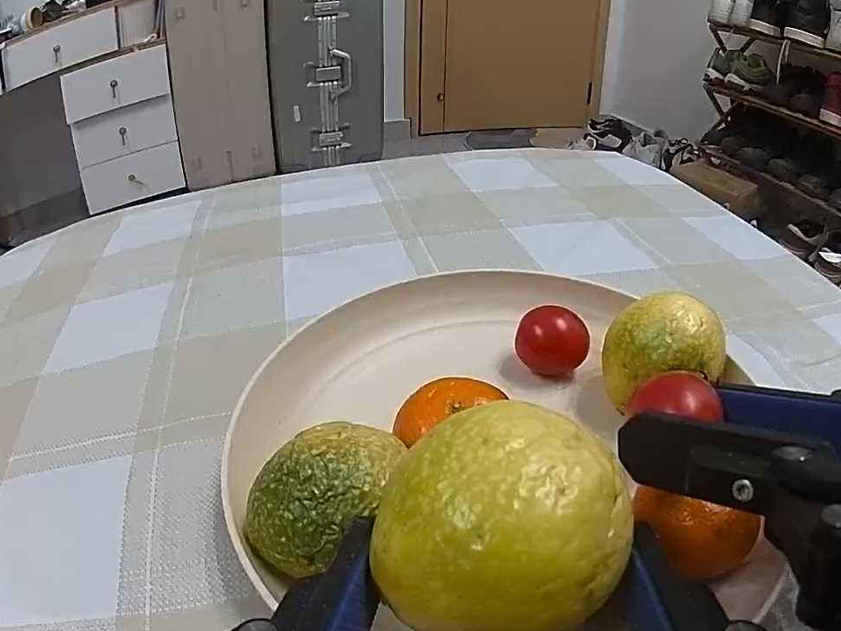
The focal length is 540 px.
- Measuring sideways from the large yellow fruit at 661,333, which edge of the frame, left or right, could a ruler reach only in the longest distance?
- Left
- If someone looked at this image through the back of the sheet, on which side of the green-yellow fruit at 506,526 would they see the large yellow fruit at 661,333, right or left?
- Left
